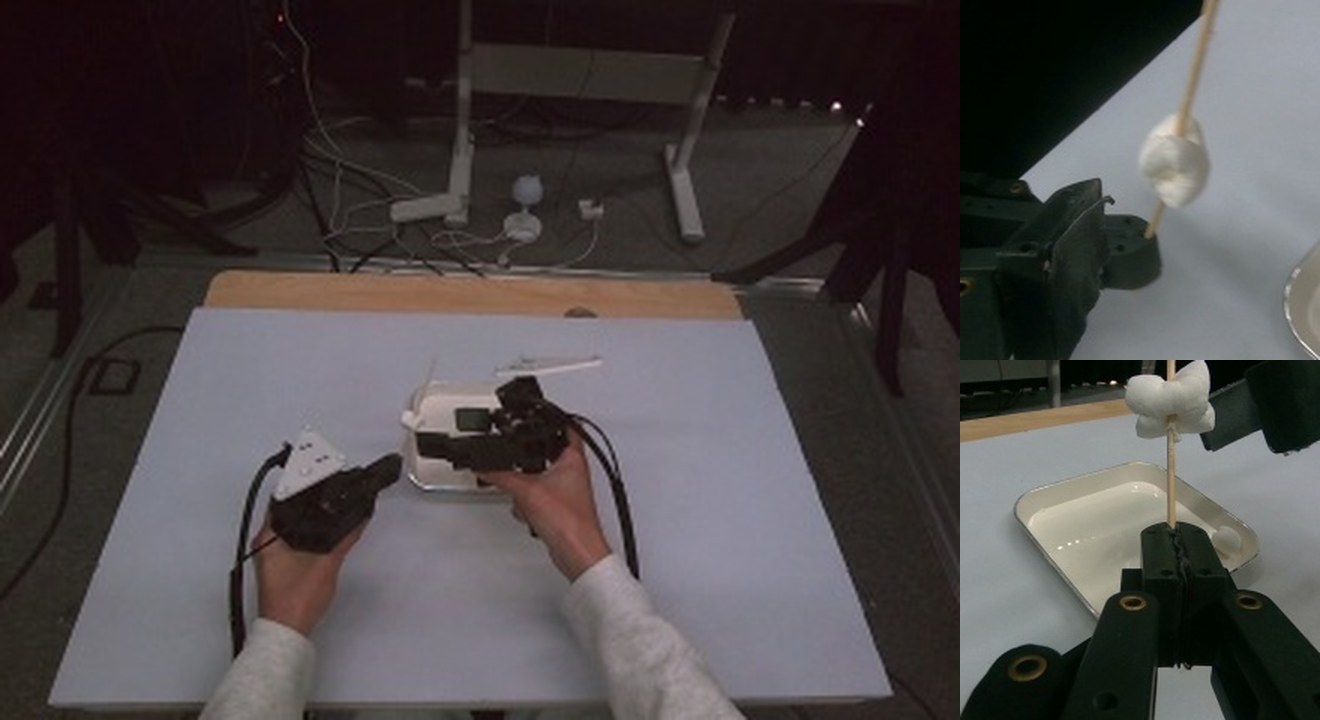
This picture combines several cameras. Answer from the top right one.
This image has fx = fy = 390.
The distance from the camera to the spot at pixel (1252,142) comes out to 297 millimetres.
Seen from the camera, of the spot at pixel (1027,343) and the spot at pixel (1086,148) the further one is the spot at pixel (1086,148).
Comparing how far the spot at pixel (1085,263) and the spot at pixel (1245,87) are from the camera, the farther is the spot at pixel (1245,87).
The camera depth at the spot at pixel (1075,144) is 439 millimetres.
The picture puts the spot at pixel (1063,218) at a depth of 81 millimetres.
